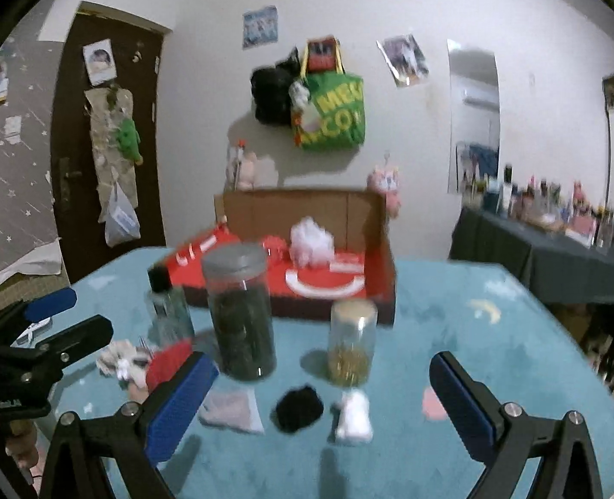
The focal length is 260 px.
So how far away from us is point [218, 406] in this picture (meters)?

0.187

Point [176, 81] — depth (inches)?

50.6

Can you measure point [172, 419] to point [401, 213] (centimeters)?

136.2

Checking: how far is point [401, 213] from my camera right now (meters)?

1.294

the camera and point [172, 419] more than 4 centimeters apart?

yep

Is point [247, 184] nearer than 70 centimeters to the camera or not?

nope

